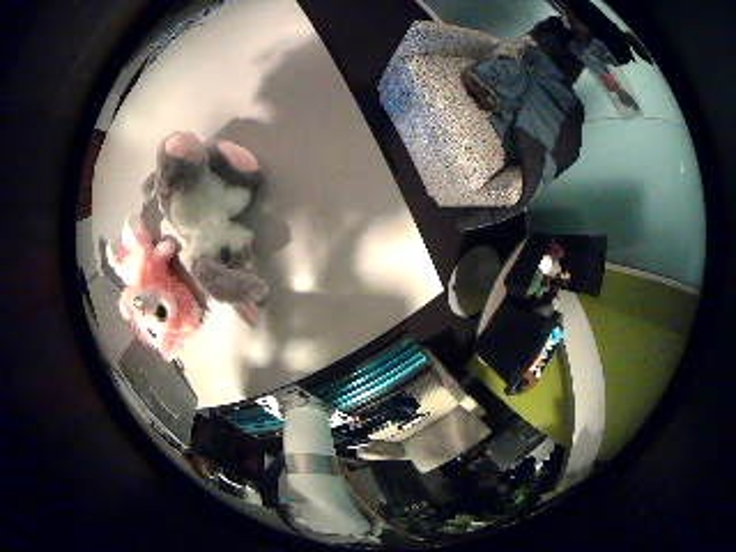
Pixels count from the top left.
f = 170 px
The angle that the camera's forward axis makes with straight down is 24°.
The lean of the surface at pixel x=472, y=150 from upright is 89°.
